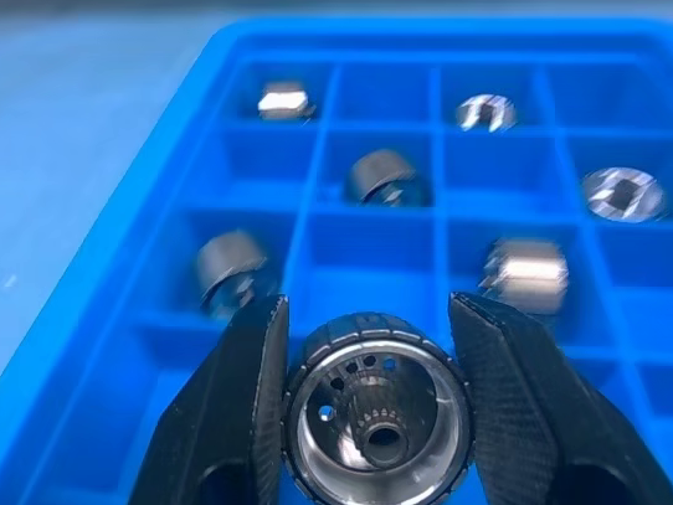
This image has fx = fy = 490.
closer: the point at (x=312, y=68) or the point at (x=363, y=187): The point at (x=363, y=187)
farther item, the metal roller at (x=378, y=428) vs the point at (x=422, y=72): The point at (x=422, y=72)
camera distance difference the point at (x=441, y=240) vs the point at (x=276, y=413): 10 centimetres
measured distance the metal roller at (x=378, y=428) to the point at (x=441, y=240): 10 centimetres
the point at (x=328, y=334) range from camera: 10 centimetres
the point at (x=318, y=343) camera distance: 10 centimetres
